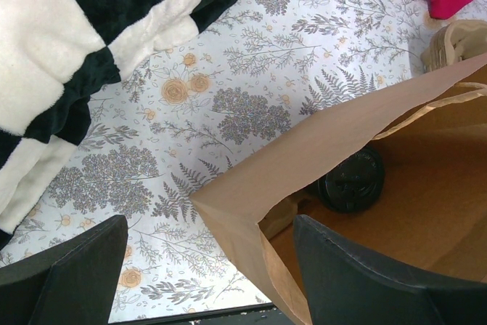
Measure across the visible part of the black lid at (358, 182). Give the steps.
True size ≈ 8.3 cm
Edge pixels: (326, 206), (382, 165)
Size in the image = √((382 − 326)² + (206 − 165)²) = 69 px
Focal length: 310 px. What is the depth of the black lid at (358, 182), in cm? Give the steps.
Depth = focal length × true size ÷ size in the image = 310 × 8.3 ÷ 69 = 37.3 cm
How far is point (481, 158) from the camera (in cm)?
30.5
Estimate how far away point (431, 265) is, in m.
0.233
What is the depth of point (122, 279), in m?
0.449
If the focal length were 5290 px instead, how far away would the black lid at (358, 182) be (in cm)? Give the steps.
Depth = focal length × true size ÷ size in the image = 5290 × 8.3 ÷ 69 = 636.3 cm
